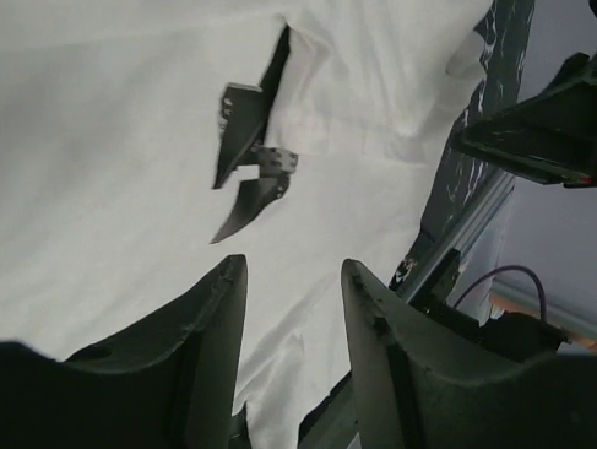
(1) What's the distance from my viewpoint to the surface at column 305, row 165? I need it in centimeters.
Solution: Around 27.7 centimetres.
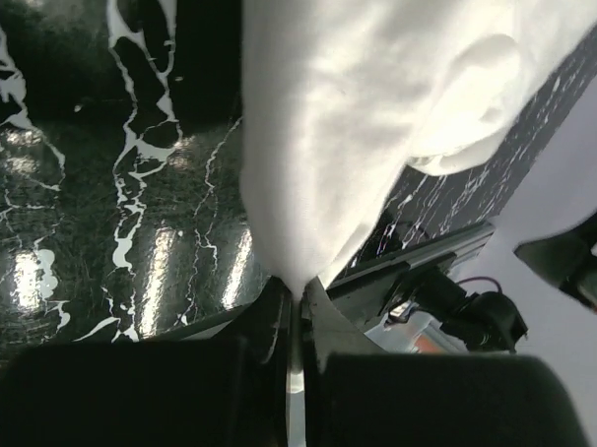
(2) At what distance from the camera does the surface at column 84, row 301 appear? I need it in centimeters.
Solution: 19.1 centimetres, roughly.
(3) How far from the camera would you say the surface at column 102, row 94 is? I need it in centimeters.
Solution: Looks like 14.1 centimetres.
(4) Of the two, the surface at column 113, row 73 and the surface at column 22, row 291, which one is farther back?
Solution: The surface at column 22, row 291 is the farther one.
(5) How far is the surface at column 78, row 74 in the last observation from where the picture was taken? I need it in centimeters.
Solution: I'd estimate 13.2 centimetres.
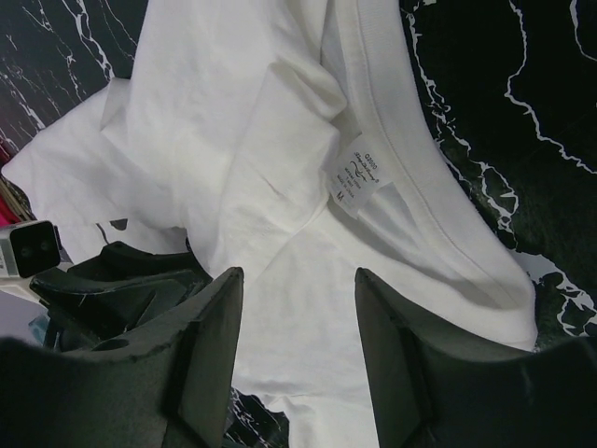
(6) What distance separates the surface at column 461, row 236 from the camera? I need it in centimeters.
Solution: It's 17.0 centimetres away.
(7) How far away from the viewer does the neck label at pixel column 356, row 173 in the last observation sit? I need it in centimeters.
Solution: About 18.1 centimetres.
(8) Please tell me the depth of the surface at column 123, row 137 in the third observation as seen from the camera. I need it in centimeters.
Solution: Approximately 25.5 centimetres.
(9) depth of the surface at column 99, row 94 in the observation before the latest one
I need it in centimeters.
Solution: The depth is 14.0 centimetres.
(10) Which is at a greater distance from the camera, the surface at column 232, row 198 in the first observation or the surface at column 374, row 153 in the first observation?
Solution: It would be the surface at column 374, row 153 in the first observation.
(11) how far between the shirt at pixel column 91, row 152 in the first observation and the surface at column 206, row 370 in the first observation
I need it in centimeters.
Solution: Approximately 11.3 centimetres.
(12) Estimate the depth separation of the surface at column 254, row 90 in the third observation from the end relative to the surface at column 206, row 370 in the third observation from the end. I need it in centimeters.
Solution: By about 13.4 centimetres.
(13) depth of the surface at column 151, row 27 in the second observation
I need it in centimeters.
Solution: Approximately 13.8 centimetres.
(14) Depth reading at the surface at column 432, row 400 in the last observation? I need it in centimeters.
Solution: 6.5 centimetres from the camera.
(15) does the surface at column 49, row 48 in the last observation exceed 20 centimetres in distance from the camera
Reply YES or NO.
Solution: YES
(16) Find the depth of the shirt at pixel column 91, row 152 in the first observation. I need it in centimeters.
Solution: Roughly 17.1 centimetres from the viewpoint.
